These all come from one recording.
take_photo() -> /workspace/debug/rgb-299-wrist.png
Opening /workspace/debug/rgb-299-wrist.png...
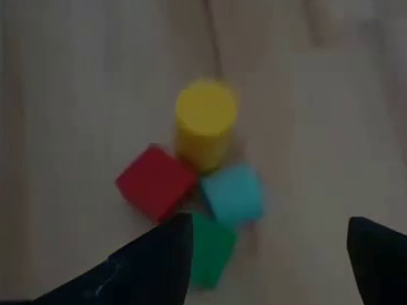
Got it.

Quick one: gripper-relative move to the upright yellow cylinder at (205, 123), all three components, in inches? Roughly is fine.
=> 1 inch to the left, 1 inch up and 3 inches forward, gripper frame.
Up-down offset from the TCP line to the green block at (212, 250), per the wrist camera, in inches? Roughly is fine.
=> Roughly 2 inches down.
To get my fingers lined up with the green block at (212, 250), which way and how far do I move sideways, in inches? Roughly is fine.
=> Looks like 1 inch to the left.
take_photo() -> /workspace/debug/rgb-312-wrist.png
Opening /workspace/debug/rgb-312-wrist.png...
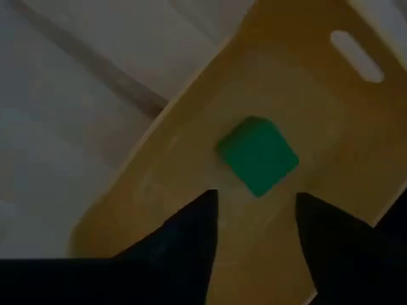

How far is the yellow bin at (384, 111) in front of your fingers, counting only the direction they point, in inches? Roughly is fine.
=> Looks like 2 inches.
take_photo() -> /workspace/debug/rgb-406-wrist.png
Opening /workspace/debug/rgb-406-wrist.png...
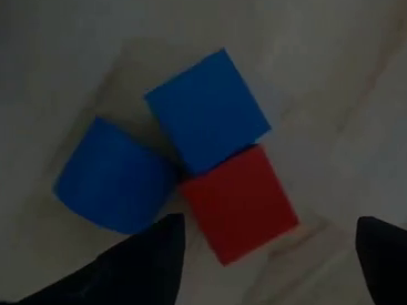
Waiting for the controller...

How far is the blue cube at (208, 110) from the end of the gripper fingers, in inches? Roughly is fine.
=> It measures 2 inches.
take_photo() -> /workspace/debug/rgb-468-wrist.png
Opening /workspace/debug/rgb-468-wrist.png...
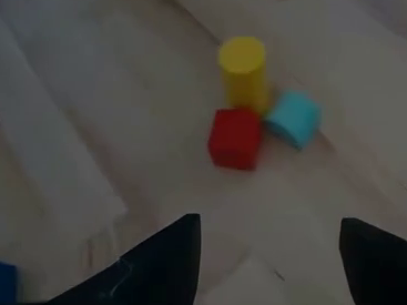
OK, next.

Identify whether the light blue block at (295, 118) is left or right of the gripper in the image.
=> Right, judging by the image.
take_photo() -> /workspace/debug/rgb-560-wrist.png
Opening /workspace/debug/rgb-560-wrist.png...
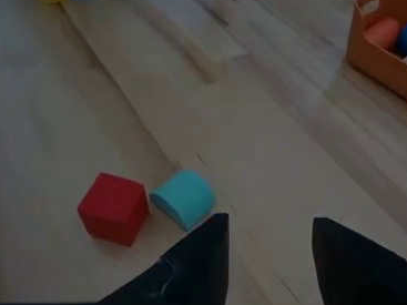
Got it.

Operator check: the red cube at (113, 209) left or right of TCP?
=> The answer is left.
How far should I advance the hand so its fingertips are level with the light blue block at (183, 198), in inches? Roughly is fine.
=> About 5 inches along the axis.
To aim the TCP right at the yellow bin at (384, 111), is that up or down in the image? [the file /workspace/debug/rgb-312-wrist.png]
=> The answer is up.
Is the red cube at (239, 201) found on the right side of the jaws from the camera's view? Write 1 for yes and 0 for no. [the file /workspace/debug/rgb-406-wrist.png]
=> 0
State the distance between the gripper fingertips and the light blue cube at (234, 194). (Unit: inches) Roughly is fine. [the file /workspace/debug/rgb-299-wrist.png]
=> My estimate: 4 inches.
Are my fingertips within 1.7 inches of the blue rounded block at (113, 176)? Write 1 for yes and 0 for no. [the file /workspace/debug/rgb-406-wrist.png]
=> 0
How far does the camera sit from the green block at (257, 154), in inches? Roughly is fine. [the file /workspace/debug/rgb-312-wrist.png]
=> Roughly 6 inches from the viewpoint.
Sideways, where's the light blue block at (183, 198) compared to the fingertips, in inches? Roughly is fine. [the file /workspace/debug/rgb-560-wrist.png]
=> Something like 2 inches to the left.
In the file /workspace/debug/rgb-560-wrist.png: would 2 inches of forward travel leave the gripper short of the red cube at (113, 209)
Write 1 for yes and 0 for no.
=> 1
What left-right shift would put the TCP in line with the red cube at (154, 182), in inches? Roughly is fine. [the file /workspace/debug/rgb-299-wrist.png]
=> About 2 inches to the left.
